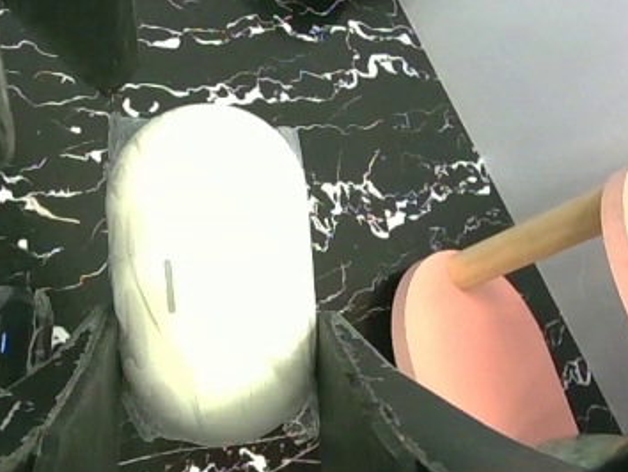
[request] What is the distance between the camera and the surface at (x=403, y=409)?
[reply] 9.2 cm
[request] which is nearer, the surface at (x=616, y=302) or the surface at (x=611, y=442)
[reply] the surface at (x=611, y=442)
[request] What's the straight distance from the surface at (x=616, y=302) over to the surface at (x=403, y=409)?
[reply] 65.8 cm
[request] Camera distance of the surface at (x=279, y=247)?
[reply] 12.9 cm
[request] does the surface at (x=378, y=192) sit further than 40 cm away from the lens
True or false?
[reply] true
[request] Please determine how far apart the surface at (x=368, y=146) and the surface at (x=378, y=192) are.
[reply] 4.6 cm
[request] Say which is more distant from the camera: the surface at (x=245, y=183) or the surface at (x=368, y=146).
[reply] the surface at (x=368, y=146)
